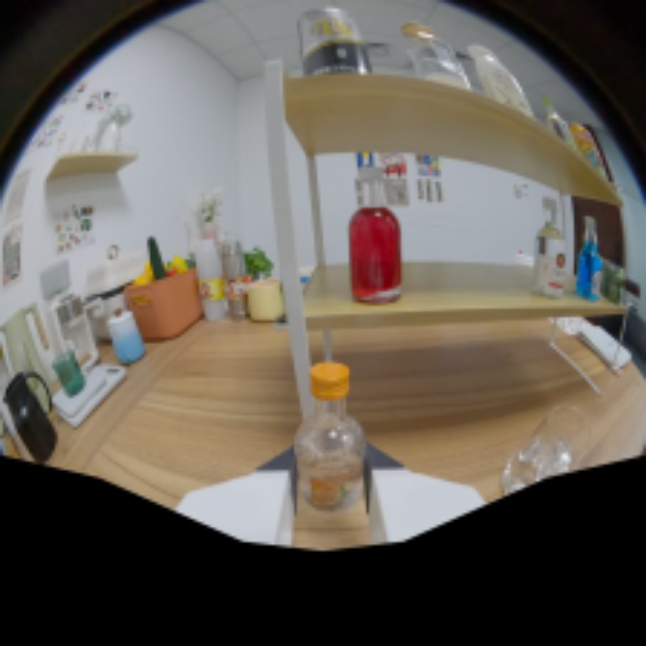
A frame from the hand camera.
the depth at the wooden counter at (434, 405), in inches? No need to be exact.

The camera is 11 in from the wooden counter at (434, 405).

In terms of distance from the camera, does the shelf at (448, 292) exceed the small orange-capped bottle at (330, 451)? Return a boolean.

True

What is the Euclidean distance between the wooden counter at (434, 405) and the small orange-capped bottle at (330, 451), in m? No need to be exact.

Estimated: 0.24 m.

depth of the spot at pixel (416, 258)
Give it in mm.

That's 1905 mm.

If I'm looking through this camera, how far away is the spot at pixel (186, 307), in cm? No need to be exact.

Roughly 58 cm from the viewpoint.

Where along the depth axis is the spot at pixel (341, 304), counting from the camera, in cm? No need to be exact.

18 cm from the camera.

